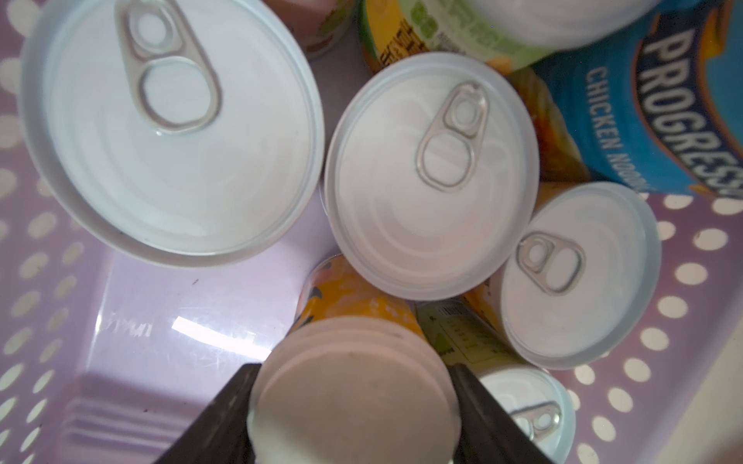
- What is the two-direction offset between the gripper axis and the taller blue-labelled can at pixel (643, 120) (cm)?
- 8.1 cm to the right; 8.1 cm up
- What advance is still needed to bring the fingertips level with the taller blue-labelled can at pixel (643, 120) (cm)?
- about 1.9 cm
